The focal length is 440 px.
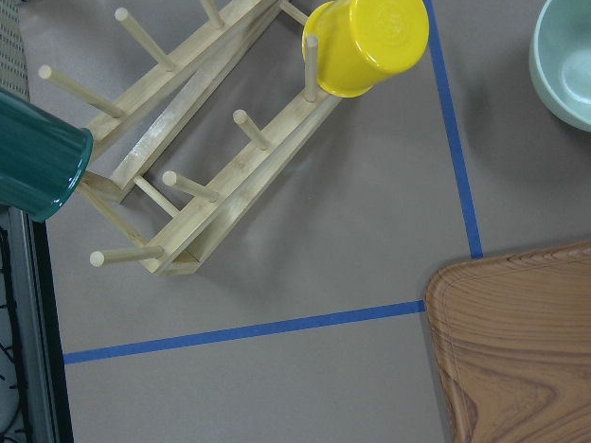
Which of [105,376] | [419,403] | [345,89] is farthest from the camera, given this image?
[105,376]

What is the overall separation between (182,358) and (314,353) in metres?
0.124

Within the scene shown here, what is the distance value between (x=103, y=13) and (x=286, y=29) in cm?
18.9

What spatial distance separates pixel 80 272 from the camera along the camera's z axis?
1.404 ft

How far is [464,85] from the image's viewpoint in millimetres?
396

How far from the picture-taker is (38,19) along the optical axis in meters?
0.455

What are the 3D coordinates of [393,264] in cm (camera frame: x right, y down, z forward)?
(8.7, 3.8, 39.1)

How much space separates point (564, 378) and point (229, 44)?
0.405 m

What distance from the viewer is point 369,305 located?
1.282 ft

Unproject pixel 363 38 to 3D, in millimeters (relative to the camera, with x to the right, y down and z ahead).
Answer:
(45, -122, 294)

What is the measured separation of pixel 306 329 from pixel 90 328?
0.686ft

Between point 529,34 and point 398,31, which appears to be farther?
point 529,34

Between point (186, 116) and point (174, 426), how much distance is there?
288 mm

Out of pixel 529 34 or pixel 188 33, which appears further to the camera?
pixel 188 33

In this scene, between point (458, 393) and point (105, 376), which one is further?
point (105, 376)

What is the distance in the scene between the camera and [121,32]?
0.441 meters

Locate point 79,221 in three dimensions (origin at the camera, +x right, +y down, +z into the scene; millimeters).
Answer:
(-213, 0, 432)

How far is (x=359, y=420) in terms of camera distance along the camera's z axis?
38.3 centimetres

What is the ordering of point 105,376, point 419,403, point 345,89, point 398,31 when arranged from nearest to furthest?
point 398,31 → point 345,89 → point 419,403 → point 105,376

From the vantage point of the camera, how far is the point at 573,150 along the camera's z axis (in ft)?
1.245

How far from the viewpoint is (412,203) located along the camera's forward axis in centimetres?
39.3

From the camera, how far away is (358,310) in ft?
1.284

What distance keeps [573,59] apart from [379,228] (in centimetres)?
21.7
